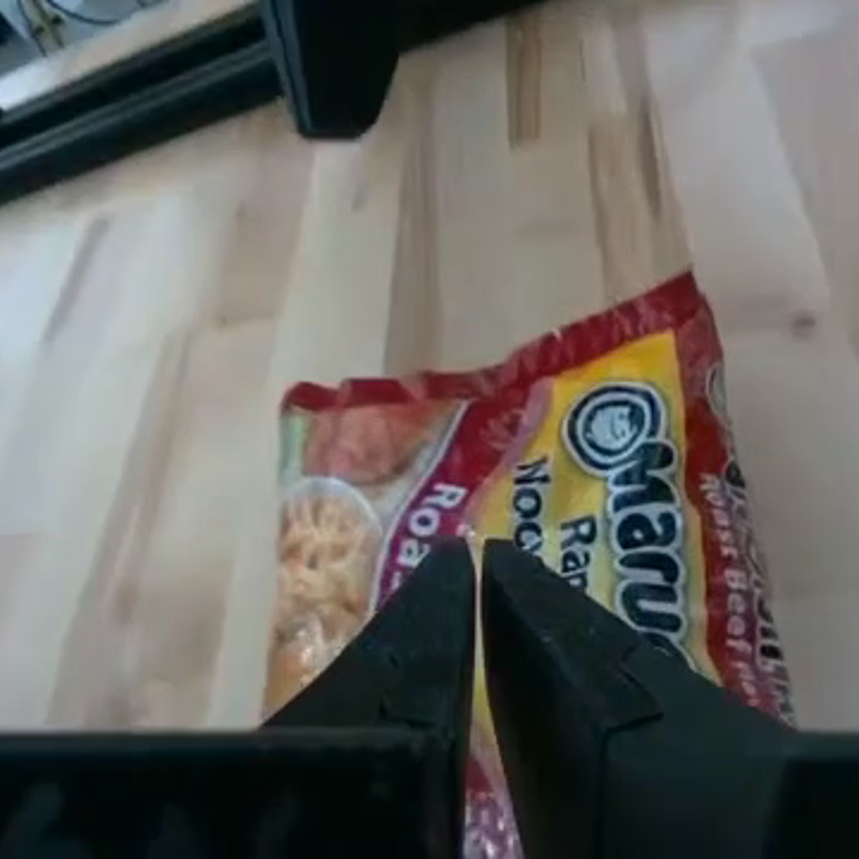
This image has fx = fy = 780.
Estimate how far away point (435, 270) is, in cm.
27.0
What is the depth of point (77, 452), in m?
0.294
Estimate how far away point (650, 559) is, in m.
0.143
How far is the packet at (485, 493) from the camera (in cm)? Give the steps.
Physical span ≈ 10.4 cm
Edge pixels: (282, 492), (747, 496)
Span in pixels = √((747 − 282)² + (496 − 492)²) = 465 px
Distance = focal length × physical span / span in pixels = 780 × 10.4 / 465 = 17.4 cm
